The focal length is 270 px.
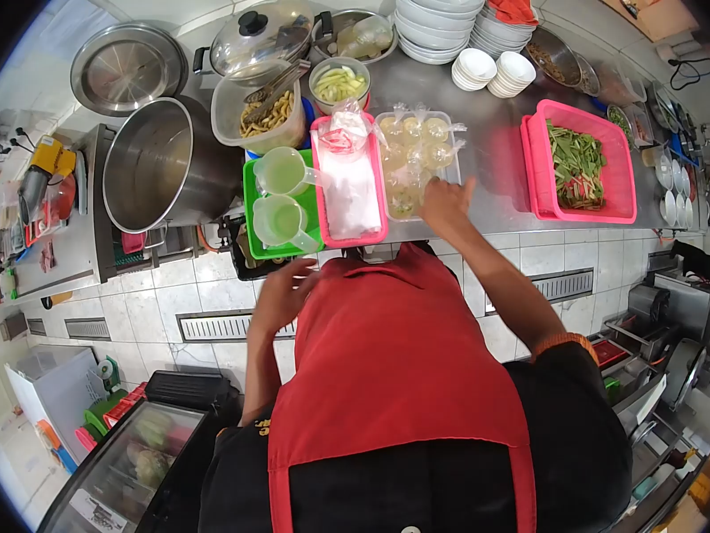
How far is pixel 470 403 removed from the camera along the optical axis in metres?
0.180

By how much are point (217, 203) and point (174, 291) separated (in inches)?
43.13

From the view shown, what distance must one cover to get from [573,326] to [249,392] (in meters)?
2.232

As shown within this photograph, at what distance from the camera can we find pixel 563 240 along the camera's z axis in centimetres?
149.9

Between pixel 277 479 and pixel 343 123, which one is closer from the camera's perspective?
pixel 277 479

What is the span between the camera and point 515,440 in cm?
14.5

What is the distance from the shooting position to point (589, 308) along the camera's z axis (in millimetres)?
1570

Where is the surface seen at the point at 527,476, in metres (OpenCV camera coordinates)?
(0.121, 0.148, 0.119)

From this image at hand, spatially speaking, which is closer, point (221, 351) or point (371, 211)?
point (371, 211)

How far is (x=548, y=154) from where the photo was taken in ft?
1.502

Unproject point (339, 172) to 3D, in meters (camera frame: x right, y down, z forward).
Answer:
(-0.034, -0.208, 0.579)

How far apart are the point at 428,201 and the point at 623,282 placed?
256.7 centimetres

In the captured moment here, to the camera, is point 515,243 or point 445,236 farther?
point 515,243

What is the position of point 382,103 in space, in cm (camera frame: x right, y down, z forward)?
(6.2, -39.2, 57.1)

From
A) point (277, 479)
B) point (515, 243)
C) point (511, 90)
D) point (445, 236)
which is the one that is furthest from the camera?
point (515, 243)

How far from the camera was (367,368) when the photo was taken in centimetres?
24.9

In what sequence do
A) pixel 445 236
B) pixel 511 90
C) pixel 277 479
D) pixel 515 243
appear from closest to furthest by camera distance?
pixel 277 479, pixel 445 236, pixel 511 90, pixel 515 243

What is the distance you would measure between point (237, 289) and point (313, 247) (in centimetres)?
117.6

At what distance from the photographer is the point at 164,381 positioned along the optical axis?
144.7 centimetres

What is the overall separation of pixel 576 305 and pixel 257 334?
86.73 inches

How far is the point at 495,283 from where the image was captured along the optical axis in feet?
1.255

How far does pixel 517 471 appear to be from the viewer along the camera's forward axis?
124 mm

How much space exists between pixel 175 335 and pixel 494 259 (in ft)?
6.717
